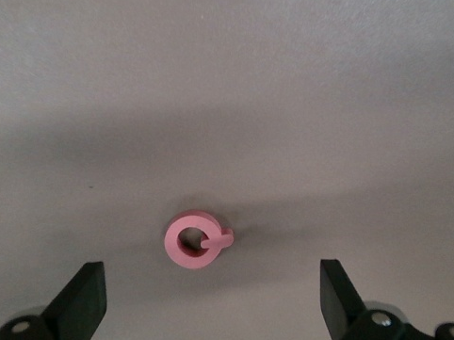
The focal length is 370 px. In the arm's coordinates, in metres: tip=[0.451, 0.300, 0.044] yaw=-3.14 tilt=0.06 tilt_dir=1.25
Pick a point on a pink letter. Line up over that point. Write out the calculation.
Pink letter: at (193, 241)
Spot straight below the gripper: (218, 228)
Error right in the image ≈ -0.015 m
Error up in the image ≈ -0.011 m
Image right, in the arm's axes = (cos(yaw), sin(yaw)) = (cos(-3.14), sin(-3.14)) = (-1.000, -0.002)
Image up, in the arm's axes = (-sin(yaw), cos(yaw)) = (0.002, -1.000)
Move = error right * image right + error up * image up = -0.015 * (-1.000, -0.002) + (-0.011) * (0.002, -1.000) = (0.015, 0.011) m
Goal = tip + move = (0.451, 0.300) + (0.015, 0.011) = (0.466, 0.311) m
Distance to move = sqrt(0.015^2 + 0.011^2) = 0.019 m
Lined up before moving (within 0.02 m)? 0.019 < 0.02, so yes
